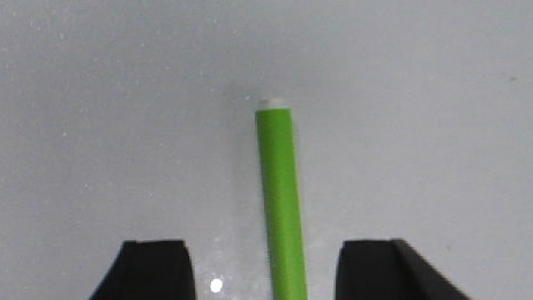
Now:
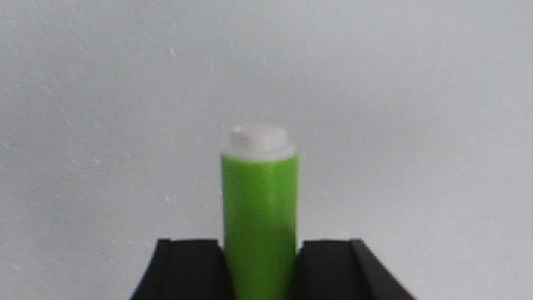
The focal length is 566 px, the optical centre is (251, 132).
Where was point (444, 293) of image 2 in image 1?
[391, 171]
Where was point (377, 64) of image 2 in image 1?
[341, 8]
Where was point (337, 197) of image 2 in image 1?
[313, 104]
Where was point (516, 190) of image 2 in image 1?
[441, 97]
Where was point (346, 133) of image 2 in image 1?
[319, 58]
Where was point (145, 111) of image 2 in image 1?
[176, 44]
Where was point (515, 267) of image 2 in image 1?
[441, 152]
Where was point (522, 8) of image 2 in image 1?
out of view
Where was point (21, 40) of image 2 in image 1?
out of view
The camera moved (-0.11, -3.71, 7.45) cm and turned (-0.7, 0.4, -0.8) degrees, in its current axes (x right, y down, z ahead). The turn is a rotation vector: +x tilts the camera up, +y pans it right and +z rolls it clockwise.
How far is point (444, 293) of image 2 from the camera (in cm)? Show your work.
Match in image 1: (391, 171)
Lens distortion: small
Corrected for the turn = (391, 171) rotated by (0.7, -0.4, 0.8) degrees = (386, 166)
Disparity in y = 166 − 293 = -127 px
Pixels from centre = 166 − 132 = 34 px
Depth = (focal length × move down − pixels from centre × move ahead) / disparity = (566 × (-3.71) − 34 × 7.45) / (-127) = (-2099.86 − 253.3) / (-127) = -2353.16 / (-127) = 18.5 cm
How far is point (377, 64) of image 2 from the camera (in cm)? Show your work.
Match in image 1: (341, 8)
Lens distortion: small
Corrected for the turn = (341, 8) rotated by (0.7, -0.4, 0.8) degrees = (339, 2)
Disparity in y = 2 − 64 = -62 px
Pixels from centre = 2 − 132 = -130 px
Depth = (focal length × move down − pixels from centre × move ahead) / disparity = (566 × (-3.71) − (-130) × 7.45) / (-62) = (-2099.86 − (-968.5)) / (-62) = -1131.36 / (-62) = 18.2 cm
